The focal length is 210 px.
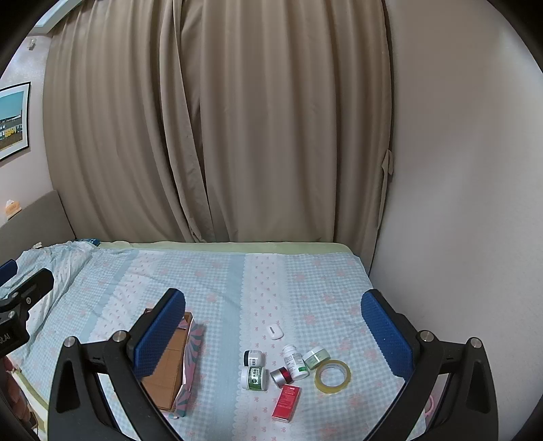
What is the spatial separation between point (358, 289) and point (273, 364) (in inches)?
16.95

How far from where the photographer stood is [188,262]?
903 mm

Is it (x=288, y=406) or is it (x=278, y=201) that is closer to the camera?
(x=288, y=406)

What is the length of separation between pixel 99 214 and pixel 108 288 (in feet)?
1.92

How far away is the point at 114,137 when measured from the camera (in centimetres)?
75.9

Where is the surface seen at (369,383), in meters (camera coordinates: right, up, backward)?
(0.262, -0.422, -0.402)

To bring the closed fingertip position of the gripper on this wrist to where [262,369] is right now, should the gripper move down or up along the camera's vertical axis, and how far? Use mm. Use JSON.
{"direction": "down", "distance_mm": 327}

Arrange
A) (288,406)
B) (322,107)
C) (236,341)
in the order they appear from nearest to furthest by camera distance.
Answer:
1. (288,406)
2. (236,341)
3. (322,107)

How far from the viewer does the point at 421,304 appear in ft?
2.00

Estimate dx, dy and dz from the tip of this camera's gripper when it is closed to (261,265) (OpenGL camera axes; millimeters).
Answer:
(-47, -123, -753)

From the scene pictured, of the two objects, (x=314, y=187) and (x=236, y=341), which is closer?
(x=236, y=341)

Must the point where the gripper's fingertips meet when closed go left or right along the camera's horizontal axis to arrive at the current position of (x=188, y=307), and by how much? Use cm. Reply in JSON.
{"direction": "left", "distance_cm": 30.9}

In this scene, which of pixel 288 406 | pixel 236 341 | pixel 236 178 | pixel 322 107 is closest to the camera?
pixel 288 406

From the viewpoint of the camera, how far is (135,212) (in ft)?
3.18

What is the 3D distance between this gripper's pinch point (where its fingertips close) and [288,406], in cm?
45.5

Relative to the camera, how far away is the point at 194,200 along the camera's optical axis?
1.00 metres

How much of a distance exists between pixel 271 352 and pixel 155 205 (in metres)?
0.89

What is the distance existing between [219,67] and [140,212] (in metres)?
0.84

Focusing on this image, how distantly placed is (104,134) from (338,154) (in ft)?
4.00

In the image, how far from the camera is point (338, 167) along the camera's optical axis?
3.110ft

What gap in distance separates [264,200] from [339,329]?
0.66 m

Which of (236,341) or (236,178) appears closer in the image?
(236,341)

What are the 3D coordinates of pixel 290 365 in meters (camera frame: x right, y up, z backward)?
(0.047, -0.366, -0.466)

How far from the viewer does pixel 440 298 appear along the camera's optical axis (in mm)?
515

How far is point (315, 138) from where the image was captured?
860 mm

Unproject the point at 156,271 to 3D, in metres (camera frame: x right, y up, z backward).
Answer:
(-0.528, -0.200, -0.834)

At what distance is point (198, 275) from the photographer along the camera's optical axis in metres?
0.82
